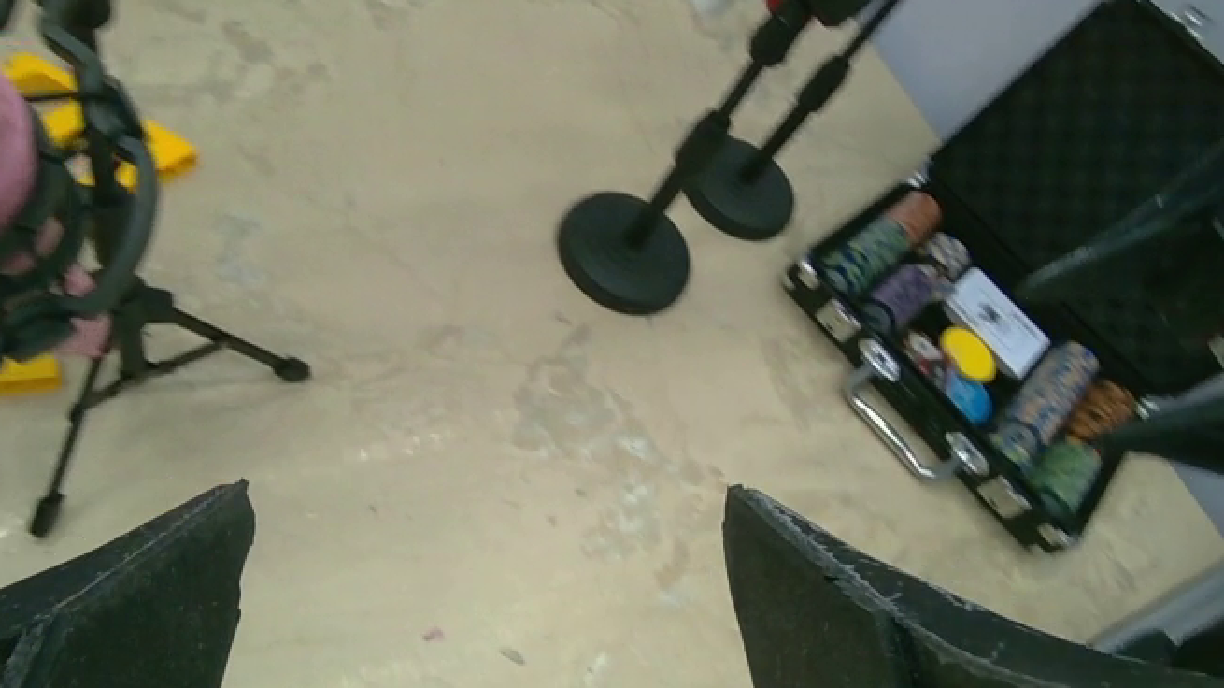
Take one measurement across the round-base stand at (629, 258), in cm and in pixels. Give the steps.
Real size ~ 10.5 cm
Opposite edges: (567, 213), (679, 294)
Apparent size = sqrt((679 - 567)**2 + (294 - 213)**2) = 138 px
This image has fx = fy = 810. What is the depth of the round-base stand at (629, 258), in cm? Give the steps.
Distance from the camera = focal length * real size / apparent size = 810 * 10.5 / 138 = 61.6 cm
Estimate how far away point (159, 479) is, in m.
0.436
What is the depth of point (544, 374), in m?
0.553
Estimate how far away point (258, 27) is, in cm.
62.3
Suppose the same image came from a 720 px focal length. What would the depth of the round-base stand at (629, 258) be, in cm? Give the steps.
Distance from the camera = focal length * real size / apparent size = 720 * 10.5 / 138 = 54.8 cm
